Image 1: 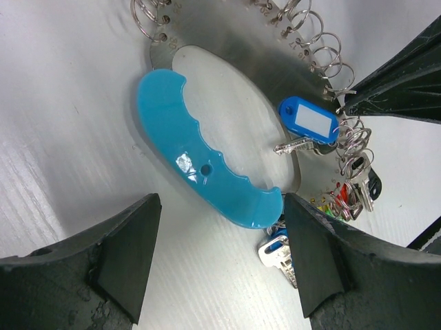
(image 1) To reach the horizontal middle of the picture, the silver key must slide left.
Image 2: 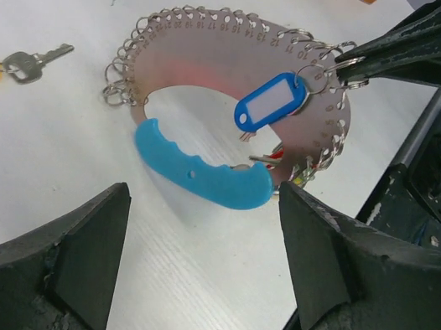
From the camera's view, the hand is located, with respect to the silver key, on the right.
